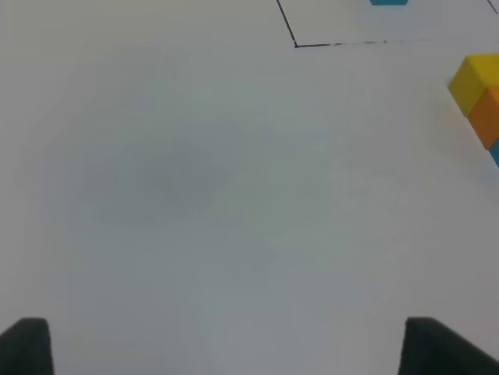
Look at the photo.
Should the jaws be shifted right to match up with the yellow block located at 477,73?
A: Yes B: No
A
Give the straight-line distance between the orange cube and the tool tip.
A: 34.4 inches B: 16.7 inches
B
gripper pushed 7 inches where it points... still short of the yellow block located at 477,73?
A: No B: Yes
B
